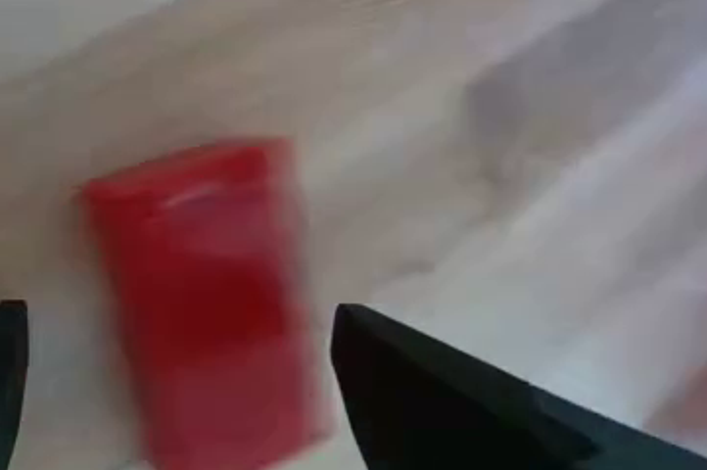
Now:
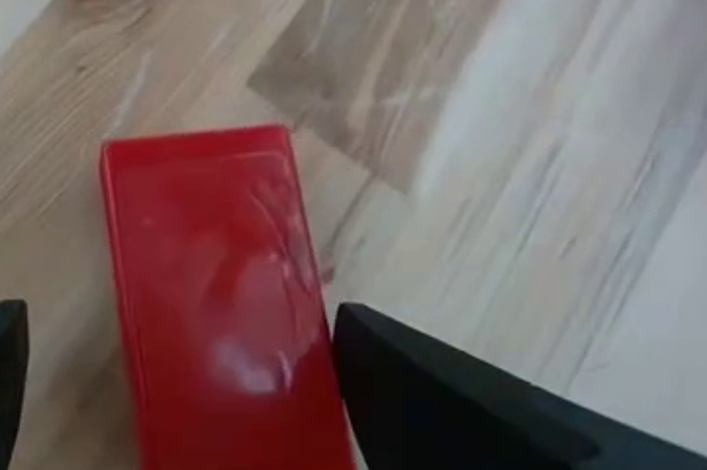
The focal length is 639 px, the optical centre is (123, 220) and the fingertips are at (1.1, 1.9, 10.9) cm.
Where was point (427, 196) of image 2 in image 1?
[514, 239]
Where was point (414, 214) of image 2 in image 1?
[499, 248]
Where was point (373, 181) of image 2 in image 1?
[485, 218]
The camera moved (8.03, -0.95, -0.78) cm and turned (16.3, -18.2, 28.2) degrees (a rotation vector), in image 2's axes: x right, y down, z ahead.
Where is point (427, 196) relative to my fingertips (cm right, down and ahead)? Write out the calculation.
In image 1: (514, 239)
Lens distortion: small
Without the rotation = (514, 239) rotated by (-16.3, 18.2, -28.2) degrees = (866, 142)
Parallax in x = 866 − 427 = 439 px
Pixels from centre = 866 − 123 = 743 px
Depth = (focal length × move right − pixels from centre × move ahead) ÷ parallax = (639 × 8.03 − 743 × (-0.78)) ÷ 439 = (5131.17 − (-579.54)) ÷ 439 = 5710.71 ÷ 439 = 13.0 cm
Right of the camera = (x − centre x) × depth ÷ focal length = (427 − 123) × 13.0 ÷ 639 = 6.2 cm
Down from the camera = (y − centre y) × depth ÷ focal length = (196 − 220) × 13.0 ÷ 639 = -0.5 cm
From the fingertips = (right, down, depth) − fingertips = (6.2, -0.5, 13.0) − (1.1, 1.9, 10.9) = (5.1, -2.4, 2.1) cm
Is that point where the fingertips would close? no
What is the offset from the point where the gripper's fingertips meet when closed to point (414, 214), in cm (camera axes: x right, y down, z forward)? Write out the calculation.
In image 1: (499, 248)
Lens distortion: small
Without the rotation = (499, 248) rotated by (-16.3, 18.2, -28.2) degrees = (853, 162)
Parallax in x = 853 − 414 = 439 px
Pixels from centre = 853 − 123 = 730 px
Depth = (focal length × move right − pixels from centre × move ahead) ÷ parallax = (639 × 8.03 − 730 × (-0.78)) ÷ 439 = (5131.17 − (-569.4)) ÷ 439 = 5700.57 ÷ 439 = 13.0 cm
Right of the camera = (x − centre x) × depth ÷ focal length = (414 − 123) × 13.0 ÷ 639 = 5.9 cm
Down from the camera = (y − centre y) × depth ÷ focal length = (214 − 220) × 13.0 ÷ 639 = -0.1 cm
From the fingertips = (right, down, depth) − fingertips = (5.9, -0.1, 13.0) − (1.1, 1.9, 10.9) = (4.8, -2.0, 2.1) cm
Is that point where the fingertips would close? no
